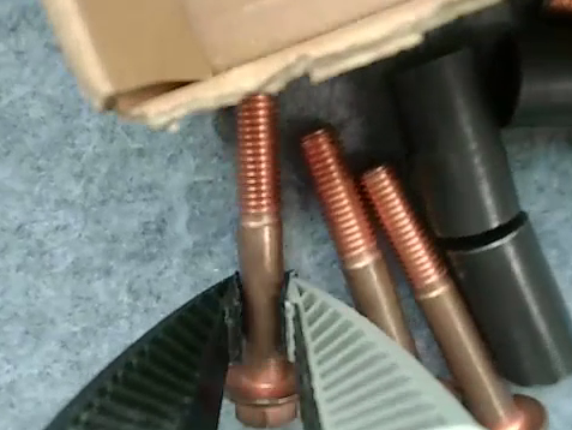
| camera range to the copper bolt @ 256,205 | 12.1 centimeters. |
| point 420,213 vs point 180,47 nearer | Point 180,47. |
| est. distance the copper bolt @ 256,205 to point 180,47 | 3.7 centimeters. |
